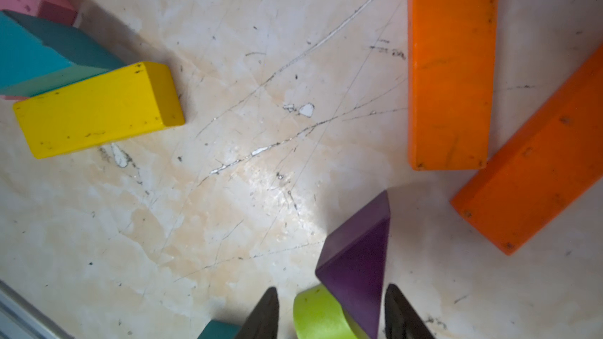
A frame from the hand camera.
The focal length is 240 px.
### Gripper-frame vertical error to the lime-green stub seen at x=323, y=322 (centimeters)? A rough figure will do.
4 cm down.

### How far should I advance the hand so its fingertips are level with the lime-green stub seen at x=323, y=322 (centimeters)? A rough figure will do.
Roughly 2 cm.

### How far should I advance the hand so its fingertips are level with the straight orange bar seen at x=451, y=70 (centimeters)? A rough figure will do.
Roughly 4 cm.

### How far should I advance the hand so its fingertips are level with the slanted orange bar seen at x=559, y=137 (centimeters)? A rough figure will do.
Roughly 3 cm.

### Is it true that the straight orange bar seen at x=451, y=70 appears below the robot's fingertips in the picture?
No.

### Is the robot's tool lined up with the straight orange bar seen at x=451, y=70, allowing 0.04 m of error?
No.

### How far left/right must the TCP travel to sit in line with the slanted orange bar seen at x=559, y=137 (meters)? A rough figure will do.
0.09 m right.

